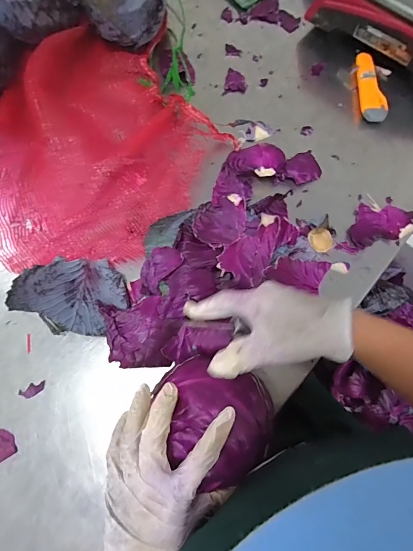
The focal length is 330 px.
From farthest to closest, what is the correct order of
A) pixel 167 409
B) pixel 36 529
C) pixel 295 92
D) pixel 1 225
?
pixel 295 92, pixel 1 225, pixel 36 529, pixel 167 409

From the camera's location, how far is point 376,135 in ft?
1.76

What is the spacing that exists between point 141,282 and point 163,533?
0.939 ft

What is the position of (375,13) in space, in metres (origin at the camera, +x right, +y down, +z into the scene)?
(0.255, -0.394, 0.501)

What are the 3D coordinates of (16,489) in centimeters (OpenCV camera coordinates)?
(-22.8, 25.7, 40.0)

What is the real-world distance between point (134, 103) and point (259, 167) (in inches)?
8.52

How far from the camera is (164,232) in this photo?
0.48 meters

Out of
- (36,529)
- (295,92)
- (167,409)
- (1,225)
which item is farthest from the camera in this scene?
(295,92)

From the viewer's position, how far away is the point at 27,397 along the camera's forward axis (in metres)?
0.43

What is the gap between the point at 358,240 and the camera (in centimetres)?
48.5

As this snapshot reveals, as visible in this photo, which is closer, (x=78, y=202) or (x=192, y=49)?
(x=78, y=202)

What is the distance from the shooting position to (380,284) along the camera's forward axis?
2.214ft

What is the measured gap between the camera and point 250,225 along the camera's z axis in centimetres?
47.3

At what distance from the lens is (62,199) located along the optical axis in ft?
1.68

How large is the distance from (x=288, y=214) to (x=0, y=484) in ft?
1.70

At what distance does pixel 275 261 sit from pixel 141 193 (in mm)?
223

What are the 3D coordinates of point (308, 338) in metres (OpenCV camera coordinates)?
(0.091, 0.056, 0.297)

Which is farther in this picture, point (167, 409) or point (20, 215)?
point (20, 215)

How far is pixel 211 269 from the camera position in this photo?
460 mm

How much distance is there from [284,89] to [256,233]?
278mm

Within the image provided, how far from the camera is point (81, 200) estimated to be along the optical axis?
1.665ft

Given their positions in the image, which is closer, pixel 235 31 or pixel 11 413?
pixel 11 413

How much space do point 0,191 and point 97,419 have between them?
36.2 cm
